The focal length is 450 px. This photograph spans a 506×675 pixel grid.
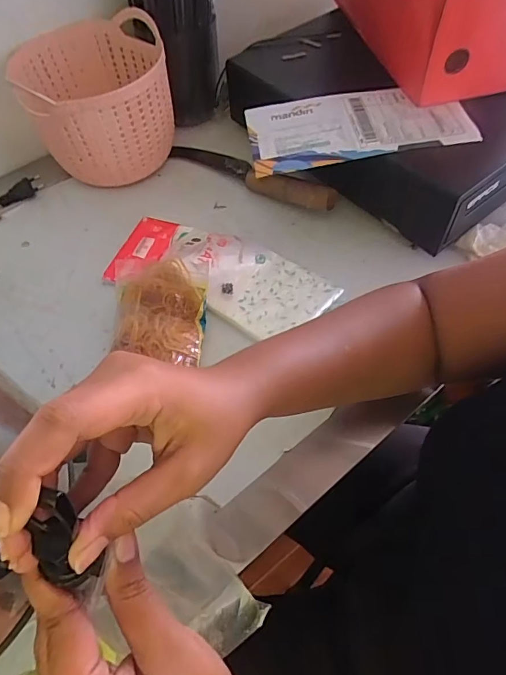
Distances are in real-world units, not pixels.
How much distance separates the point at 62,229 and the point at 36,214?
0.049 m

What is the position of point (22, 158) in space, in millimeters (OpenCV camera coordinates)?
(-316, -246, 617)

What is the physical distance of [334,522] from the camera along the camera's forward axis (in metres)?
0.488

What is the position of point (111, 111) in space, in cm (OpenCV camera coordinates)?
(-15.3, -24.3, 48.5)

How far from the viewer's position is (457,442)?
0.486 meters

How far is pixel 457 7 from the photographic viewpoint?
16.03 inches

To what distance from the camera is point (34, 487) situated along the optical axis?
0.512 feet

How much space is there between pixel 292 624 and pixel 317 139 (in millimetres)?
504

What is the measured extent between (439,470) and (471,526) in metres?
0.064

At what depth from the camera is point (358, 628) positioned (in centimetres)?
44.6

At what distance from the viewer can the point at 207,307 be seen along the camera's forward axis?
46.4 centimetres

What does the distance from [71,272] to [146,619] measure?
40.0cm

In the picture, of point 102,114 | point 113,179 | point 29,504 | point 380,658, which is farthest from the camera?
point 113,179

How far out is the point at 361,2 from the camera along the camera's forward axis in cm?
52.9

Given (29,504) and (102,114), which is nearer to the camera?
(29,504)

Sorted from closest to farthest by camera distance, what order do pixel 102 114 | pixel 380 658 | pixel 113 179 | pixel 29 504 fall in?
pixel 29 504 < pixel 380 658 < pixel 102 114 < pixel 113 179

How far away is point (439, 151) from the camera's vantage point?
1.507ft

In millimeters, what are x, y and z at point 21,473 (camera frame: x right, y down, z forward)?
(-80, 47, 154)

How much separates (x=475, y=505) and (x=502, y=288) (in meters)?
0.282

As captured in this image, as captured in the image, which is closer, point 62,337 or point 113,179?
point 62,337

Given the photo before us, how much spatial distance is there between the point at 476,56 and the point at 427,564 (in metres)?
0.527

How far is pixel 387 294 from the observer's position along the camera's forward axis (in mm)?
373

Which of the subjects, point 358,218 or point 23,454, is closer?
point 23,454
